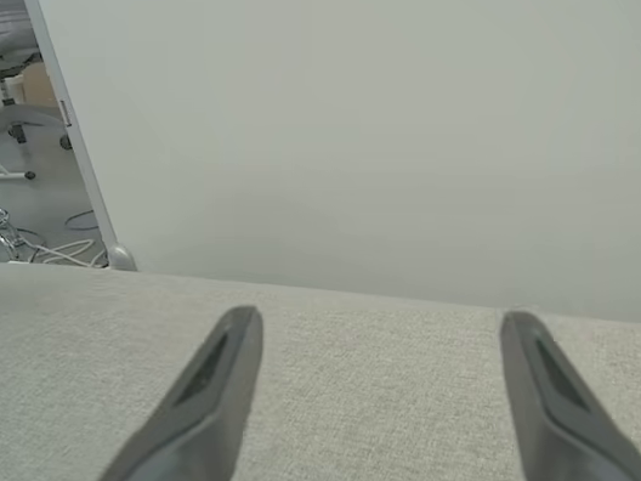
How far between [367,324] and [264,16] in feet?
1.238

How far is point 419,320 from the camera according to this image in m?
0.383

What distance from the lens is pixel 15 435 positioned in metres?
0.314

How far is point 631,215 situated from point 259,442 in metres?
0.407

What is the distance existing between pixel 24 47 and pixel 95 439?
2.389m

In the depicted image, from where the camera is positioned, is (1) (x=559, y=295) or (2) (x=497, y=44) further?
(1) (x=559, y=295)

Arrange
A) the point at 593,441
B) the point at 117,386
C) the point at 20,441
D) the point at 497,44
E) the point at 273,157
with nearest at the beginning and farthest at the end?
the point at 593,441 → the point at 20,441 → the point at 117,386 → the point at 497,44 → the point at 273,157

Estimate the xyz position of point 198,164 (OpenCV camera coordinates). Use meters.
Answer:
(-0.149, -0.092, 0.750)

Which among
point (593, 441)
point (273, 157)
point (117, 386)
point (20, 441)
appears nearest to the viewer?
point (593, 441)

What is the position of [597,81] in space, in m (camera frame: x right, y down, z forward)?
(0.232, -0.132, 0.487)

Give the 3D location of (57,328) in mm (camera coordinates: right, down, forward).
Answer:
(-184, 63, 424)

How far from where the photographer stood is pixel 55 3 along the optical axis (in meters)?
0.748

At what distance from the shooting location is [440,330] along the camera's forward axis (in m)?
0.367

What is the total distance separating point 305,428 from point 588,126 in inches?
14.82

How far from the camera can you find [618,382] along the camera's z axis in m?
0.294

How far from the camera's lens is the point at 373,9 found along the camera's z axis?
1.826 ft

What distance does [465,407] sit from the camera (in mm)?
286

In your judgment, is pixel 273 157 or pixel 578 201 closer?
pixel 578 201

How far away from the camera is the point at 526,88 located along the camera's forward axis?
518 millimetres

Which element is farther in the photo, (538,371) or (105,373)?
(105,373)

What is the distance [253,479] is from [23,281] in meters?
0.361

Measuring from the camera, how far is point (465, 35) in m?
0.525

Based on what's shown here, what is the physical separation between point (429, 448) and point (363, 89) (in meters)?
0.413
